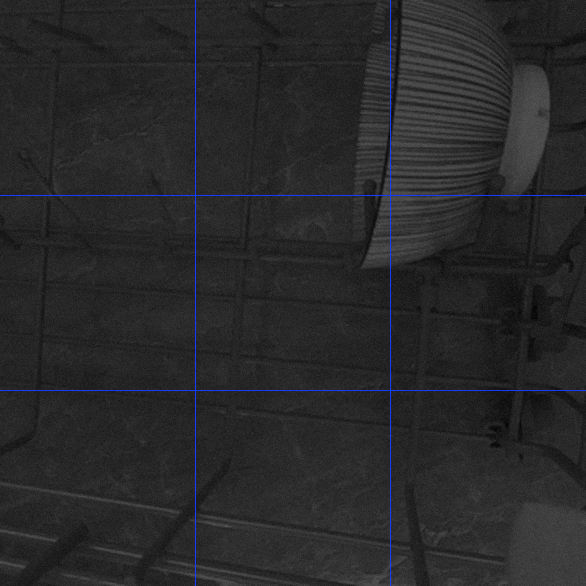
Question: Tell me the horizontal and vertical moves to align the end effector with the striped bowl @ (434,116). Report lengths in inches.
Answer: 2.2 in right, 1.6 in up

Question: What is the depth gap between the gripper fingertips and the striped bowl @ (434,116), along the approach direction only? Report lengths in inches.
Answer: 4.8 in

